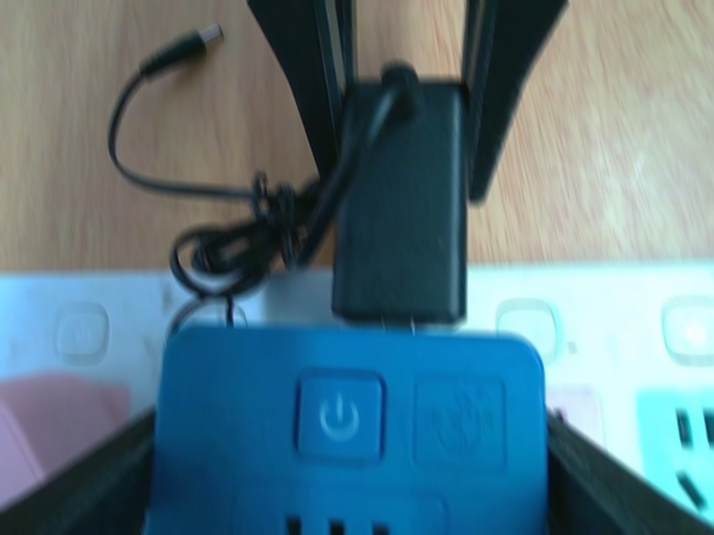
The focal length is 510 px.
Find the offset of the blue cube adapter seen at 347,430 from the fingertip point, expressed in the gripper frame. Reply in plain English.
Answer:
0.0 inches right, 0.7 inches up and 0.7 inches back to reach the blue cube adapter seen at 347,430.
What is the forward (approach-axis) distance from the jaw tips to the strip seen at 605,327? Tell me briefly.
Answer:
1.5 inches along the approach axis.
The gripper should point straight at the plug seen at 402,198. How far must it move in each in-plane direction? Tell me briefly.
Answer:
0.4 inches right and 1.6 inches up, then it's aligned.
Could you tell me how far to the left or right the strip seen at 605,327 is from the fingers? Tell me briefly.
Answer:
Best guess: 2.6 inches right.
